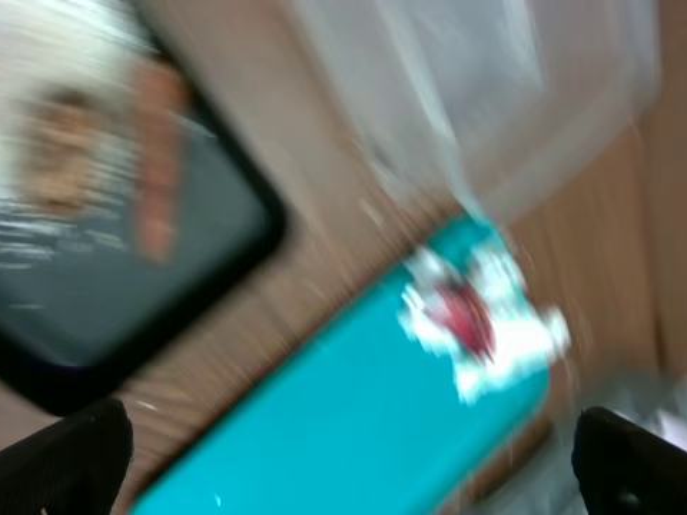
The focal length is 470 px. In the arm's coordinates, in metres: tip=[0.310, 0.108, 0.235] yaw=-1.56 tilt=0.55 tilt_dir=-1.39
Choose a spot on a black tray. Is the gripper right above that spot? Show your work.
Black tray: pixel (63, 351)
Where the gripper would land: (151, 192)
Offset right in the picture ≈ -0.066 m
Offset up in the picture ≈ -0.096 m
Picture right, in the arm's axes = (cos(yaw), sin(yaw)) = (cos(-1.56), sin(-1.56)) = (0.011, -1.000)
Picture up, in the arm's axes = (-sin(yaw), cos(yaw)) = (1.000, 0.011)
Move = offset right × picture right + offset up × picture up = -0.066 × (0.011, -1.000) + (-0.096) × (1.000, 0.011) = (-0.097, 0.065) m
New position = tip + move = (0.310, 0.108) + (-0.097, 0.065) = (0.213, 0.173) m
Length of the move = √((-0.097)² + 0.065²) = 0.117 m
Lined up (within 0.02 m)? 0.117 ≥ 0.02, so no
